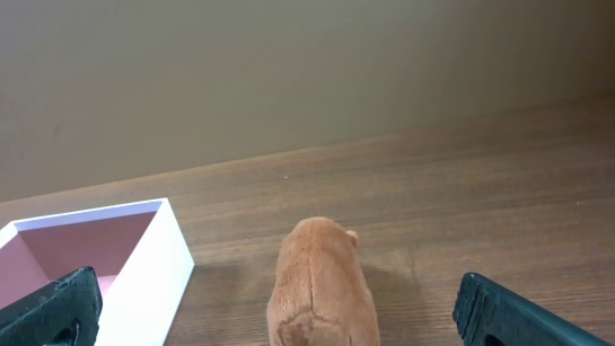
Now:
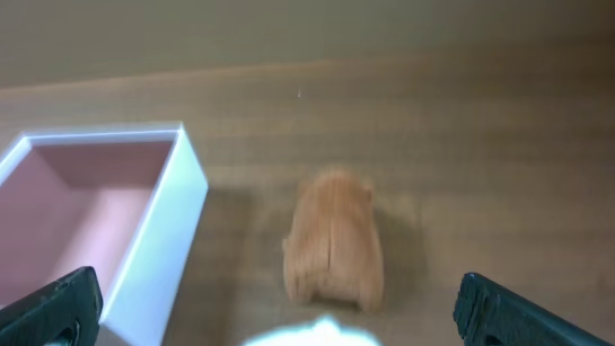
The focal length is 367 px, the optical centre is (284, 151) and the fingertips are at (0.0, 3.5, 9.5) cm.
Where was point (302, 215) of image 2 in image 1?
[283, 259]
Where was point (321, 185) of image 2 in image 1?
[299, 227]
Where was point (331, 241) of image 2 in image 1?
[311, 277]
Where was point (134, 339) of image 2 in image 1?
out of view
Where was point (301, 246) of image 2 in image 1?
[282, 288]
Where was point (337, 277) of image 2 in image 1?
[323, 317]
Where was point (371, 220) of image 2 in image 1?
[358, 264]
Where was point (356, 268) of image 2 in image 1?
[341, 306]
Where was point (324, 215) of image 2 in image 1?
[303, 252]
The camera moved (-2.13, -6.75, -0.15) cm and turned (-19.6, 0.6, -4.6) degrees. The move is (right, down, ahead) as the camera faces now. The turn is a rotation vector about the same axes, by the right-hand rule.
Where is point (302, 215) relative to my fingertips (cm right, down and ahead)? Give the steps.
In image 1: (283, 259)
Lens distortion: small
With the camera's turn undone = (283, 259) rotated by (19.6, -0.6, 4.6) degrees = (276, 130)
Shift in y = 130 - 215 = -85 px
Pixels from centre = 130 - 151 = -21 px
Depth = (focal length · move down - pixels from centre · move ahead) / shift = (367 · (-6.75) - (-21) · (-0.15)) / (-85) = (-2477.25 - 3.15) / (-85) = -2480.4 / (-85) = 29.2 cm
Right of the camera = (x - centre x) · depth / focal length = (302 - 284) · 29.2 / 367 = 1.4 cm
Down from the camera = (y - centre y) · depth / focal length = (215 - 151) · 29.2 / 367 = 5.1 cm
Offset = (right, down, depth) - fingertips = (1.4, 5.1, 29.2) - (0.0, 3.5, 9.5) = (1.4, 1.6, 19.7) cm
Between the fingers? no
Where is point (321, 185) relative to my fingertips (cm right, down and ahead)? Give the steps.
In image 1: (299, 227)
Lens distortion: small
With the camera's turn undone = (299, 227) rotated by (19.6, -0.6, 4.6) degrees = (294, 101)
Shift in y = 101 - 185 = -84 px
Pixels from centre = 101 - 151 = -50 px
Depth = (focal length · move down - pixels from centre · move ahead) / shift = (367 · (-6.75) - (-50) · (-0.15)) / (-84) = (-2477.25 - 7.5) / (-84) = -2484.75 / (-84) = 29.6 cm
Right of the camera = (x - centre x) · depth / focal length = (321 - 284) · 29.6 / 367 = 3.0 cm
Down from the camera = (y - centre y) · depth / focal length = (185 - 151) · 29.6 / 367 = 2.7 cm
Offset = (right, down, depth) - fingertips = (3.0, 2.7, 29.6) - (0.0, 3.5, 9.5) = (3.0, -0.8, 20.1) cm
Between the fingers? no
